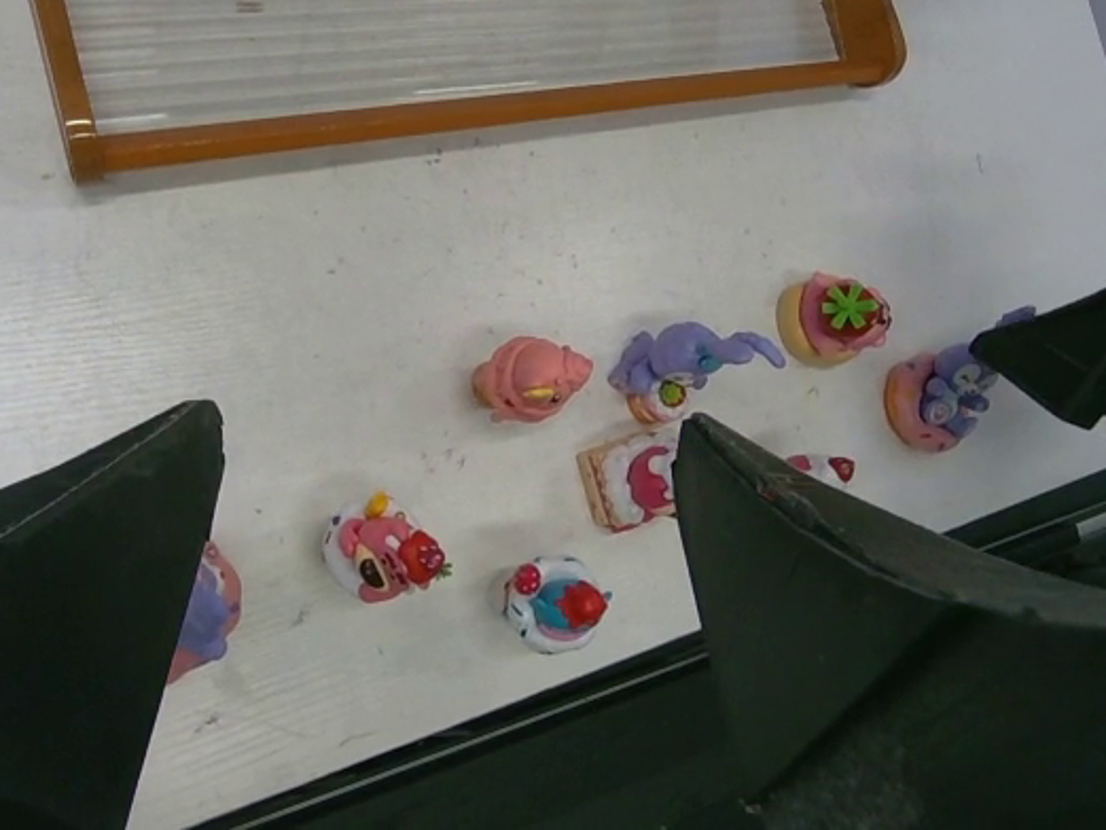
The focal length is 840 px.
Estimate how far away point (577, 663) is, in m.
0.40
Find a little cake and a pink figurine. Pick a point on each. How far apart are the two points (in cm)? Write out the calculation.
Little cake: pixel (831, 316), depth: about 45.6 cm
Pink figurine: pixel (530, 375), depth: about 34.6 cm
Offset across the image: about 17.5 cm
Depth offset = 45.6 - 34.6 = 11.0 cm
Straight-line distance = sqrt(offset across the image^2 + depth offset^2) = sqrt(17.5^2 + 11.0^2) = 20.7 cm
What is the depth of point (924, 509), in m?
0.52
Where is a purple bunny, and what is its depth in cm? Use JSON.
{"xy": [685, 352], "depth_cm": 39.8}
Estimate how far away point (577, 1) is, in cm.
46.8
